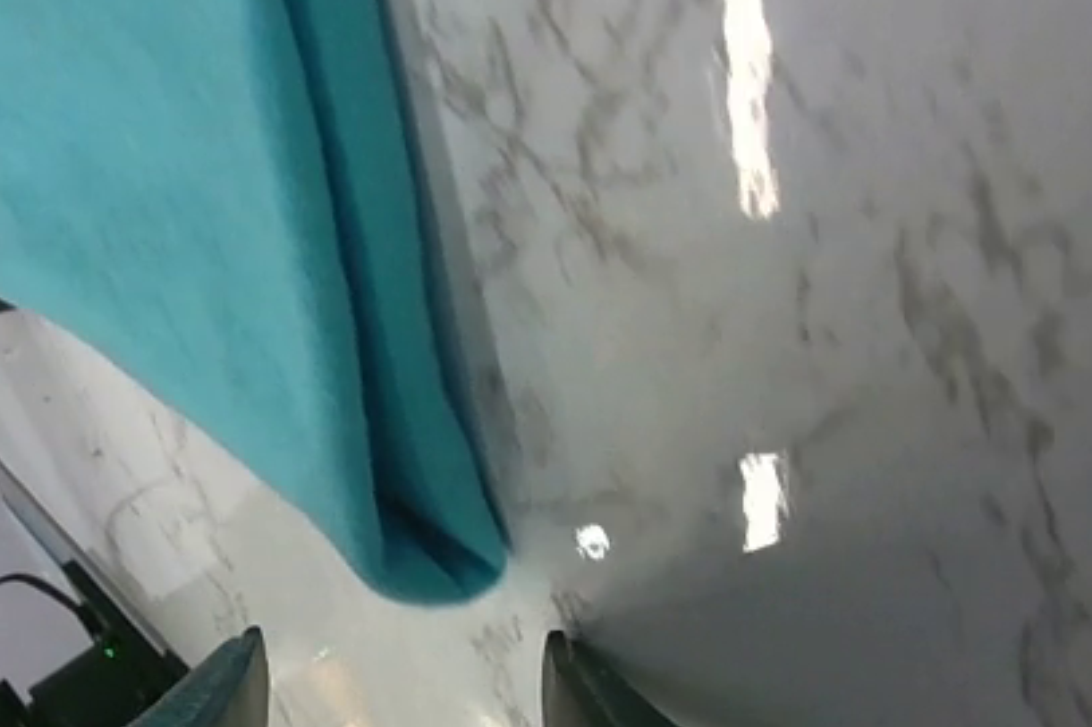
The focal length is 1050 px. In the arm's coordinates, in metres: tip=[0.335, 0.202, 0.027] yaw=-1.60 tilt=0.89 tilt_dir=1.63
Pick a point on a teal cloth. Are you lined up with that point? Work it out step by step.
Teal cloth: at (119, 81)
Spot straight below the gripper: (503, 588)
Error right in the picture ≈ -0.065 m
Error up in the picture ≈ 0.056 m
Picture right, in the arm's axes = (cos(yaw), sin(yaw)) = (cos(-1.60), sin(-1.60)) = (-0.029, -1.000)
Picture up, in the arm's axes = (-sin(yaw), cos(yaw)) = (1.000, -0.029)
Move = error right × picture right + error up × picture up = -0.065 × (-0.029, -1.000) + 0.056 × (1.000, -0.029) = (0.058, 0.063) m
New position = tip + move = (0.335, 0.202) + (0.058, 0.063) = (0.393, 0.265) m
Distance to move = √(0.058² + 0.063²) = 0.086 m
Lined up (within 0.02 m)? 0.086 ≥ 0.02, so no
